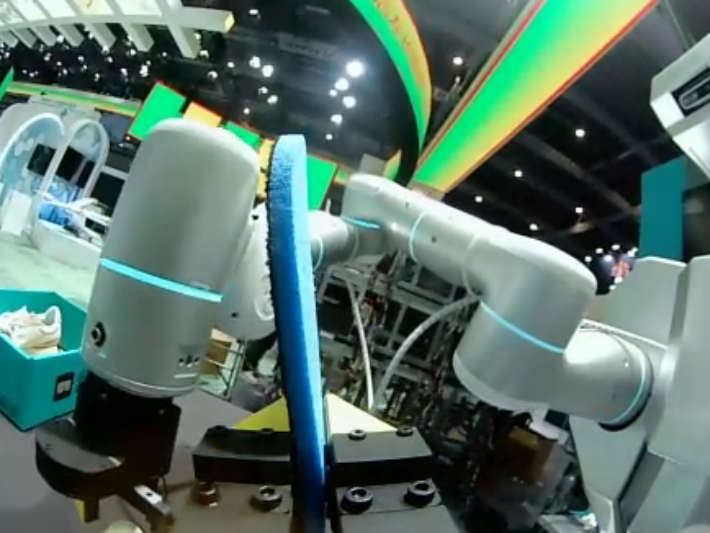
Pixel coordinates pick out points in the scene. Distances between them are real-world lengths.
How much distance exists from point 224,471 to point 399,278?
2.33m

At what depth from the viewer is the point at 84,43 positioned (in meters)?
4.27

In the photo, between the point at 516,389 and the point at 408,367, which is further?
the point at 408,367

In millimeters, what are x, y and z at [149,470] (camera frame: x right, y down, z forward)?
(-151, 154, 193)

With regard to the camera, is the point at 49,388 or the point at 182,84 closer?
the point at 49,388

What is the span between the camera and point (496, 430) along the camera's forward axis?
2.42m

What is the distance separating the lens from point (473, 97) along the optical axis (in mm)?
4238

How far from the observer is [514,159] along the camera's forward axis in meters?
5.50

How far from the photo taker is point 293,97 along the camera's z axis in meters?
5.97

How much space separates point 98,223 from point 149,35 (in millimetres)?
3616

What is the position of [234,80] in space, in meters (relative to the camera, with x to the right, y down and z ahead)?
(-2.307, -3.690, 5.848)

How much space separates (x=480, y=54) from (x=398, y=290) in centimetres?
380.2

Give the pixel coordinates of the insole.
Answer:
(288, 255)

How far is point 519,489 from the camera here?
232.4 cm

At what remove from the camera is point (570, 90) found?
144.61 inches

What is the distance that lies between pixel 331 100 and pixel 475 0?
3.30 m

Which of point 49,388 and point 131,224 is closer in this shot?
point 131,224

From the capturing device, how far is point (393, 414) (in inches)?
99.45
